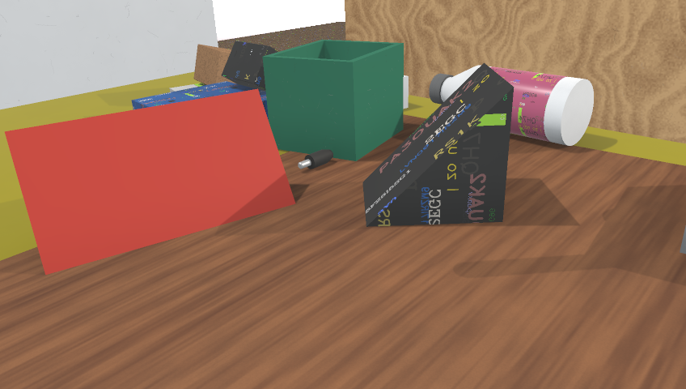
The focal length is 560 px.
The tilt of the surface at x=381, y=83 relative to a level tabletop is 90 deg.
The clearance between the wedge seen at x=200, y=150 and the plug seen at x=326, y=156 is 3.1 cm.
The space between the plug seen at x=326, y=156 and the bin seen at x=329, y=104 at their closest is 0.6 cm.
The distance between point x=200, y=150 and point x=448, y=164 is 16.2 cm.
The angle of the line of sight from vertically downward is 66 deg.
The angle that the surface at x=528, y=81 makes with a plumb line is 59 deg.
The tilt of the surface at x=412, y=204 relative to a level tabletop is 90 deg.
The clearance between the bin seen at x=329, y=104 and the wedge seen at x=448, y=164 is 4.6 cm.
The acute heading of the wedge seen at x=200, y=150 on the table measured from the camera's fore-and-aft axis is 59 deg.
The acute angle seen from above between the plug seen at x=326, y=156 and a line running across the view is 47 deg.
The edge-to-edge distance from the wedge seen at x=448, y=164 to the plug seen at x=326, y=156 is 4.6 cm.
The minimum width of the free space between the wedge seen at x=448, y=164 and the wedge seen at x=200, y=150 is 4.8 cm.
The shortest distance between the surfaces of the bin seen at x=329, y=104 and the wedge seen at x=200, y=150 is 7.0 cm.
